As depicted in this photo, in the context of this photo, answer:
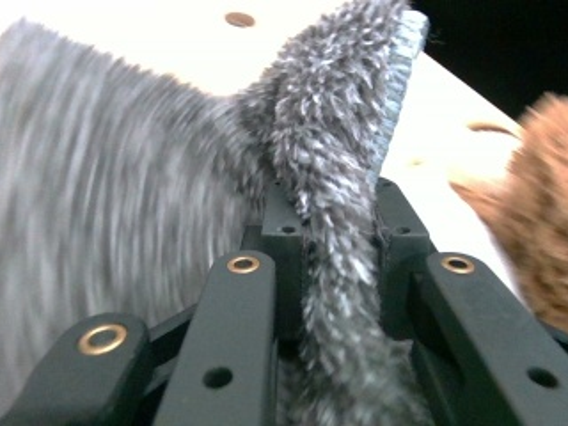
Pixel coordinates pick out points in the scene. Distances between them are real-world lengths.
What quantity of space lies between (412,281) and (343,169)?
0.031m

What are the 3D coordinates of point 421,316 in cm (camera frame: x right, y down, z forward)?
(2.8, 2.1, 7.8)

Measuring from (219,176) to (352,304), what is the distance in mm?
64

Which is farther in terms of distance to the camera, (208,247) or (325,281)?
(208,247)

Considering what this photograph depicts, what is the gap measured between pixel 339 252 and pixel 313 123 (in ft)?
0.114

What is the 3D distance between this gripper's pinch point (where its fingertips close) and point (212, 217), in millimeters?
37

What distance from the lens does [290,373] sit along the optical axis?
86mm

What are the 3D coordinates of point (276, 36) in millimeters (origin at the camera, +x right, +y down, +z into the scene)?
(-9, -205, 448)

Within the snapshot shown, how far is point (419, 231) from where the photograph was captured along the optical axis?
83 millimetres

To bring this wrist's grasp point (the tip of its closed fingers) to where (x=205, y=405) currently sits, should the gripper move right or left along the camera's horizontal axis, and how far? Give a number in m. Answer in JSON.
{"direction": "left", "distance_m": 0.020}

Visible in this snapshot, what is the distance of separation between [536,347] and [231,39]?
424mm

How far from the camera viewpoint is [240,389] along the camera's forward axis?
5.0cm

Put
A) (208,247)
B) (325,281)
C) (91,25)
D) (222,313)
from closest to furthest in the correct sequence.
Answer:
1. (222,313)
2. (325,281)
3. (208,247)
4. (91,25)

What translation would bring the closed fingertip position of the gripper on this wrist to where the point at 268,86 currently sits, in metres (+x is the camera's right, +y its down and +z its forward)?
(-0.015, -0.035, 0.013)

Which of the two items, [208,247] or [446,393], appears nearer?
[446,393]

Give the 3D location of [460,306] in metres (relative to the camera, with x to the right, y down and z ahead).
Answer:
(0.030, 0.016, 0.064)

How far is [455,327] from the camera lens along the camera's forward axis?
2.42 inches

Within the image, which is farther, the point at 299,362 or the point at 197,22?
the point at 197,22

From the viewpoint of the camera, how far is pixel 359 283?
0.085 metres

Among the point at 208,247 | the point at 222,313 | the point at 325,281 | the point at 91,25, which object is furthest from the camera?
the point at 91,25

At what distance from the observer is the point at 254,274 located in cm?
7.5

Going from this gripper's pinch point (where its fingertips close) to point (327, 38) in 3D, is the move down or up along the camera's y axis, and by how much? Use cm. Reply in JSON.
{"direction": "up", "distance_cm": 4.6}

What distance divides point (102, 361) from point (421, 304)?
0.058 meters

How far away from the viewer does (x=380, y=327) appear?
3.32 inches

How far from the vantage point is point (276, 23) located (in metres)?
0.469

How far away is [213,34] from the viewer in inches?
16.24
